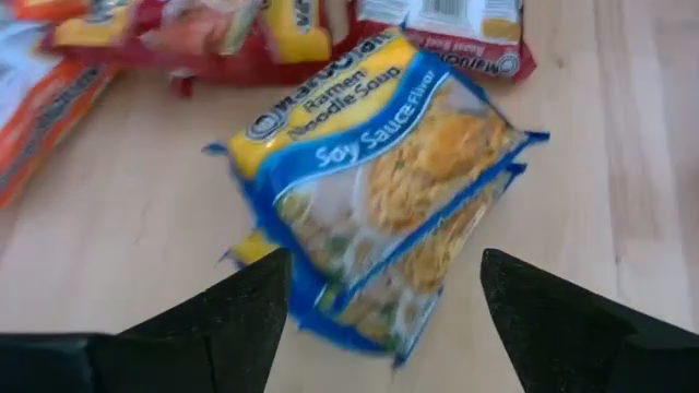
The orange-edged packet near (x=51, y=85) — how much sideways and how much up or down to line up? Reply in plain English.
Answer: I'd say 7.1 inches left and 1.9 inches up.
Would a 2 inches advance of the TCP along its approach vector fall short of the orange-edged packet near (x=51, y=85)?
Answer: Yes
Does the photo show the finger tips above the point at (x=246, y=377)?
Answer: Yes.
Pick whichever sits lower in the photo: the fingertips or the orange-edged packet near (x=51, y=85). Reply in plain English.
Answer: In the photo, the fingertips appear lower than the orange-edged packet near (x=51, y=85).
